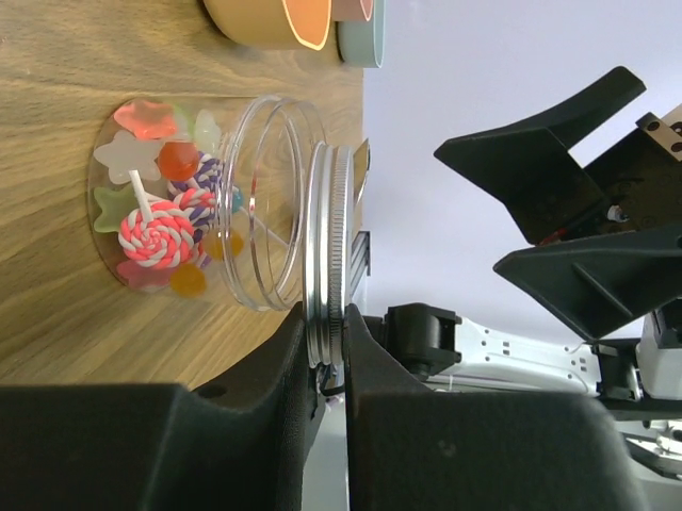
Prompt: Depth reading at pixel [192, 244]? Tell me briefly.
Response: 14.3 cm from the camera.

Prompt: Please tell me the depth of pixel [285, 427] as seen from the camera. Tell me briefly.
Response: Somewhere near 8.0 cm.

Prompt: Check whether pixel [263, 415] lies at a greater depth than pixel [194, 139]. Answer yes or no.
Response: No.

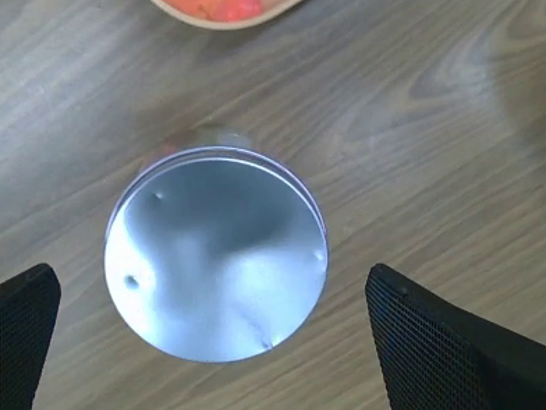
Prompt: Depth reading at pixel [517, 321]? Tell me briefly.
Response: 30.1 cm from the camera.

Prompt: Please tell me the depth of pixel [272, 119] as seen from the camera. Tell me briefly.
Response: Somewhere near 25.3 cm.

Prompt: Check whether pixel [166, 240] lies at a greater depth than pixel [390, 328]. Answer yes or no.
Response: Yes.

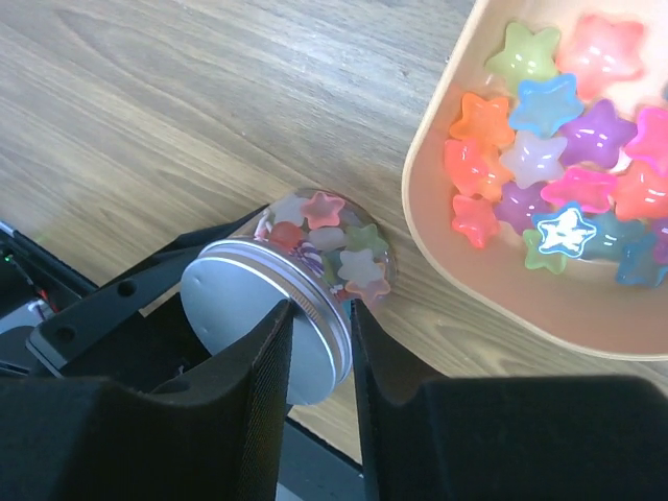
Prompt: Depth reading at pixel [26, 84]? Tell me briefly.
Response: 26.8 cm from the camera.

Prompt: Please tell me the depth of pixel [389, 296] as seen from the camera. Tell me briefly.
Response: Somewhere near 21.8 cm.

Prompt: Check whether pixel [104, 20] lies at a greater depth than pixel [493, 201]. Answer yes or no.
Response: Yes.

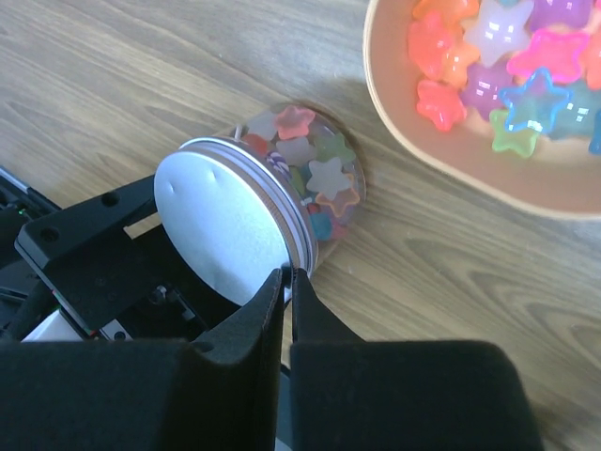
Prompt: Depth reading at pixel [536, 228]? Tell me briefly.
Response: 15.9 cm from the camera.

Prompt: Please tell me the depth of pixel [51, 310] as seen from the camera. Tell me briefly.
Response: Somewhere near 27.0 cm.

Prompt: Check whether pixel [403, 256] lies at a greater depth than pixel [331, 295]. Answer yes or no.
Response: No.

